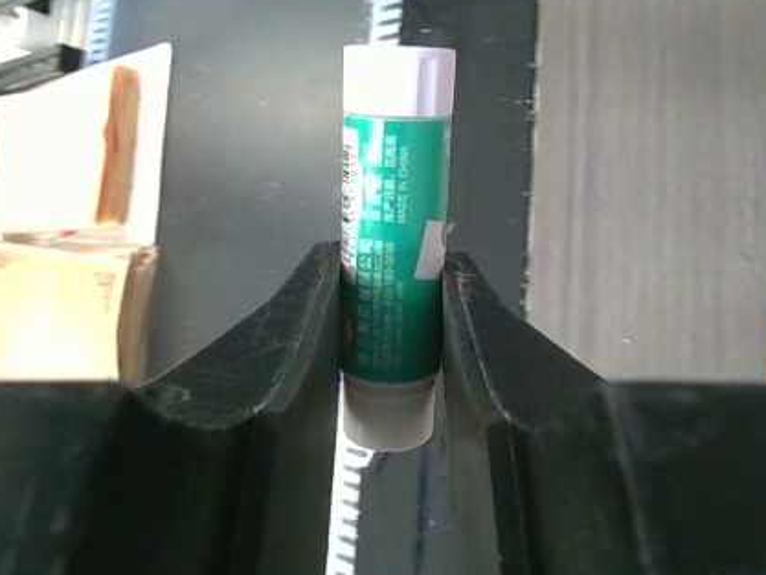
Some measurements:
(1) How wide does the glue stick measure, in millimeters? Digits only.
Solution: 18
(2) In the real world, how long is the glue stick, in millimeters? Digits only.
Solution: 75
